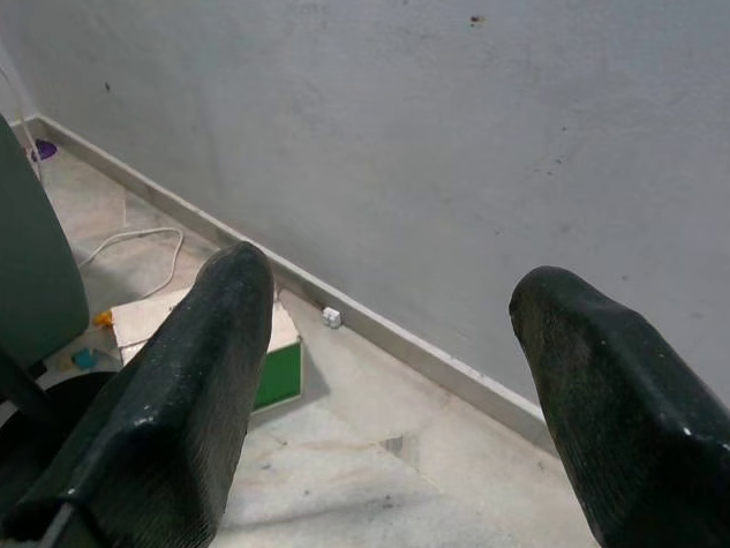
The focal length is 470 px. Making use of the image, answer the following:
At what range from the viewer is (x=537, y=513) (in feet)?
2.575

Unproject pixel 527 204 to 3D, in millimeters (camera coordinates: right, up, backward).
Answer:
(211, 90, -601)

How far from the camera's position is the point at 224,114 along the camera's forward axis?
0.871 meters

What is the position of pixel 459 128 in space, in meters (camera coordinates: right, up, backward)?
(0.122, 0.187, -0.596)

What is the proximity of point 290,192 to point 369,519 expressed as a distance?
0.595m

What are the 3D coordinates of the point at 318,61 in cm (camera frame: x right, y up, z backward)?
(-6.7, 30.9, -67.1)

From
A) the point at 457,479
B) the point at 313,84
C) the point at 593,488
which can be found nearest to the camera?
the point at 593,488

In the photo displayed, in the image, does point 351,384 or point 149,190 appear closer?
point 351,384

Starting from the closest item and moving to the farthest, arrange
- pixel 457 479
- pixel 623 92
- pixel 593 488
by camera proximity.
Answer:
pixel 593 488, pixel 623 92, pixel 457 479

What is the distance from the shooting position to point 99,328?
39.16 inches

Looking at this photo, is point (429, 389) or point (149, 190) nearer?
point (429, 389)

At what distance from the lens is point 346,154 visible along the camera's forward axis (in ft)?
2.446

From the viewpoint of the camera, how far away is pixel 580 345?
0.073 meters

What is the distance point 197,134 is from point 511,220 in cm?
67.7

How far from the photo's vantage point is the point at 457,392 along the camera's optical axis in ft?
2.990

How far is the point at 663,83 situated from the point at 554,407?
18.89 inches

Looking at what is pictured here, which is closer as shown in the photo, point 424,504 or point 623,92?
point 623,92

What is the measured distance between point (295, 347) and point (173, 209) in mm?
634

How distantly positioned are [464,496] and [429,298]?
34.4 centimetres

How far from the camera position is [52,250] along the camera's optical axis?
32.39 inches

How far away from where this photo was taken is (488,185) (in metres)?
0.620

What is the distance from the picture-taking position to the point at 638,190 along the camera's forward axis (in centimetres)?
50.9

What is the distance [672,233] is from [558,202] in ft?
0.415
